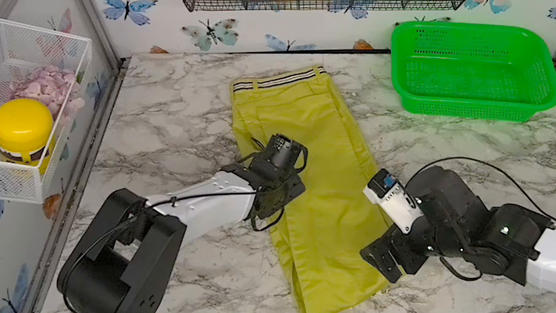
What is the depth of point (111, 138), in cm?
108.9
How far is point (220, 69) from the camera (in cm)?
122.3
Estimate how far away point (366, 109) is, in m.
1.140
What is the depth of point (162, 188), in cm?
99.8
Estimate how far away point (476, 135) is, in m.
1.087
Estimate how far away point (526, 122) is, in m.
1.114
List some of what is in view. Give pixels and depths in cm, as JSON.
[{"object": "pink item in basket", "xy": [56, 87], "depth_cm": 70.1}, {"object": "yellow lidded jar", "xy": [21, 128], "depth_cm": 64.3}]
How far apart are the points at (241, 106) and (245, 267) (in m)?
0.378
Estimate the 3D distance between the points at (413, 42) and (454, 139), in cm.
28.3
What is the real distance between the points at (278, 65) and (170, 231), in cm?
79.1
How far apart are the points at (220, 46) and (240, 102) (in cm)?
22.2
